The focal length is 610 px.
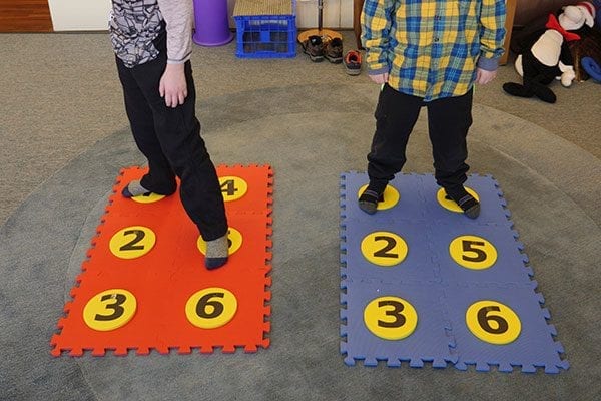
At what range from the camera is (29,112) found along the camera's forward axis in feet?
7.82

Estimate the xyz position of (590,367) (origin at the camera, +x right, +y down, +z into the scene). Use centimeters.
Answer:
(69, 40, 145)

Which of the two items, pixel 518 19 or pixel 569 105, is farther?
pixel 518 19

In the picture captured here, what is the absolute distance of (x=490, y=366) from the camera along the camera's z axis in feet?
4.75

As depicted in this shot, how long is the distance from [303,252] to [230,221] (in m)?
0.25

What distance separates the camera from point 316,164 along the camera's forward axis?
6.86ft

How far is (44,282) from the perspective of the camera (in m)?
1.67

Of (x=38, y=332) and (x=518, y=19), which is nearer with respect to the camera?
(x=38, y=332)

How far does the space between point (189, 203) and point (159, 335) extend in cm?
34

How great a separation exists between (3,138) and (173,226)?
873 mm

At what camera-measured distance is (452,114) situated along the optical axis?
1654mm

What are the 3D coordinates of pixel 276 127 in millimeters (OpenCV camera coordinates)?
(-88, -271, 2275)

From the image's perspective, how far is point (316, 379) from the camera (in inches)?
56.1

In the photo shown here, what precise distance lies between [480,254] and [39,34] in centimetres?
236

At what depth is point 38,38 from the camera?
291 centimetres

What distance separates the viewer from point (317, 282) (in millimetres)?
1666

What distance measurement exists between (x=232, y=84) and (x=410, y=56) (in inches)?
45.9

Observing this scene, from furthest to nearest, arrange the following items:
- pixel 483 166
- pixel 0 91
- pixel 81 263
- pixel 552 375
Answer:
pixel 0 91 → pixel 483 166 → pixel 81 263 → pixel 552 375

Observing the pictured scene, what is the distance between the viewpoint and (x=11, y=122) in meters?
2.33

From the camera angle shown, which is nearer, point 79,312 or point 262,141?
point 79,312

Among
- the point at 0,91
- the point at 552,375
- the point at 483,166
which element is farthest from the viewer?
the point at 0,91

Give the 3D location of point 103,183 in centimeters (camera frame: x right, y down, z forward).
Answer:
(-65, -5, 202)

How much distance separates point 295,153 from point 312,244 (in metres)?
0.46
